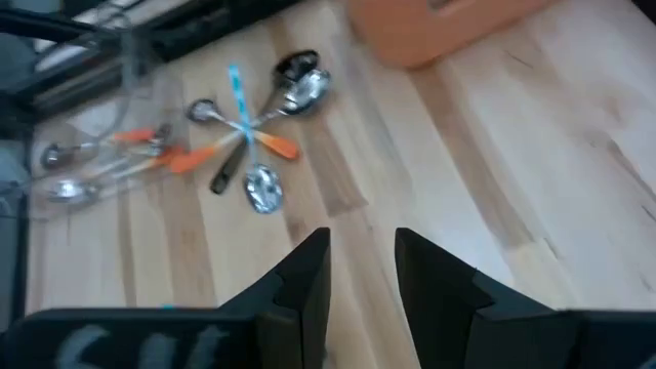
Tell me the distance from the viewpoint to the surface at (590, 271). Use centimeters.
26.2
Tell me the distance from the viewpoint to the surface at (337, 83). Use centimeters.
37.8
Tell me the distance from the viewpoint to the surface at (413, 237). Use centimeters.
9.7
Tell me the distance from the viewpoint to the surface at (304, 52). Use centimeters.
39.6
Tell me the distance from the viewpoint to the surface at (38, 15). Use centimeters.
36.4
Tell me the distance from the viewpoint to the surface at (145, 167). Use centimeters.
39.6
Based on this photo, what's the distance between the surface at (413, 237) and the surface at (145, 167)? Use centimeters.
39.0
